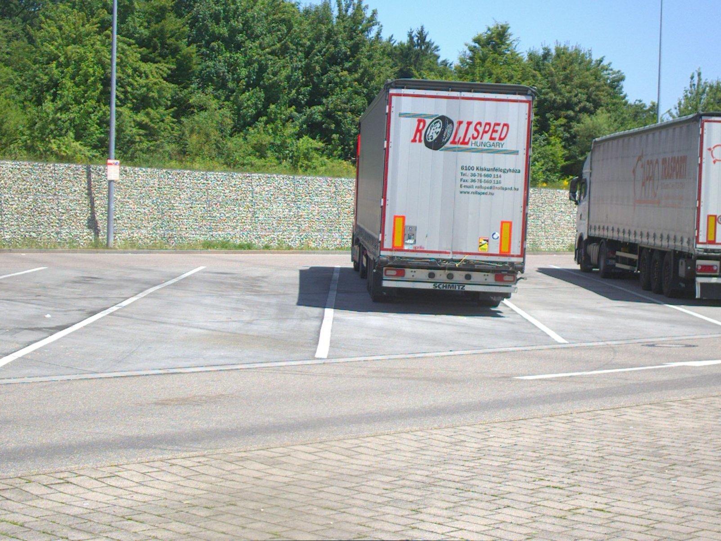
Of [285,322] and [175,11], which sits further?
[175,11]

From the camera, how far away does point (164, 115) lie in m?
52.7

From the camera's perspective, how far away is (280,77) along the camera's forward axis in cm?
5723

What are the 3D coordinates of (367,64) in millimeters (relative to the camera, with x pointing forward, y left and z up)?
(60822, -276, 8073)

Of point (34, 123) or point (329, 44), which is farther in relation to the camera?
point (329, 44)

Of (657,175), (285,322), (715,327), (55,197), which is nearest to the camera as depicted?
(285,322)

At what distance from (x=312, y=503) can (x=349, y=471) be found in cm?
107

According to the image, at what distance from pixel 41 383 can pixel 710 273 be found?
20448 mm

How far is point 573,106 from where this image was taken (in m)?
70.6

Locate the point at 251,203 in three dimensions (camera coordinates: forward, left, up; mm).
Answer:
(52628, 3709, 2277)

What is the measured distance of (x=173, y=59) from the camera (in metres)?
55.4

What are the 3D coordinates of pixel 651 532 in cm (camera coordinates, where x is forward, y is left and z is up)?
(755, -142, -127)

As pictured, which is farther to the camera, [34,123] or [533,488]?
[34,123]

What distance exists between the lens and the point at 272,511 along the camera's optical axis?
778 cm

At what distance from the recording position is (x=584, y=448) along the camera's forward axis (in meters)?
10.3

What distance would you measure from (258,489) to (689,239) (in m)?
26.7

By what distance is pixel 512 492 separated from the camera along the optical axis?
8467 mm

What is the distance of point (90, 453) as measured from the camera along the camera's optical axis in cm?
1029

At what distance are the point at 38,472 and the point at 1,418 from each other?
3.13 m

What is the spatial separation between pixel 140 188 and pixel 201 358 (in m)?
31.6

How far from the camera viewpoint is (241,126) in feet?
183

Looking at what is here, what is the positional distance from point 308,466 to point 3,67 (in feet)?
141

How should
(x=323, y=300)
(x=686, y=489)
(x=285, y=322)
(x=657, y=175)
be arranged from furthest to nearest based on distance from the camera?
(x=657, y=175), (x=323, y=300), (x=285, y=322), (x=686, y=489)
